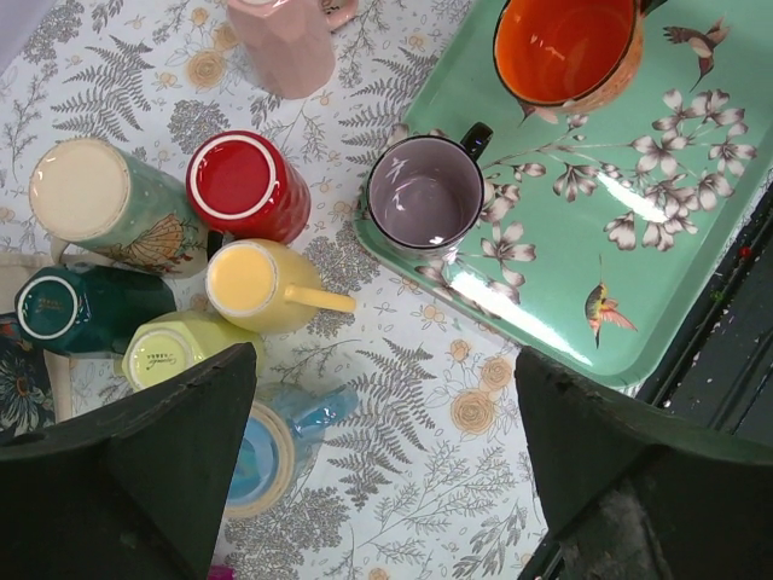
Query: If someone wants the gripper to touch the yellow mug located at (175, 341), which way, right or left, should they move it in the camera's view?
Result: left
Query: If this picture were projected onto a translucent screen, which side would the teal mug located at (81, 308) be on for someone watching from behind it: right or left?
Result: right
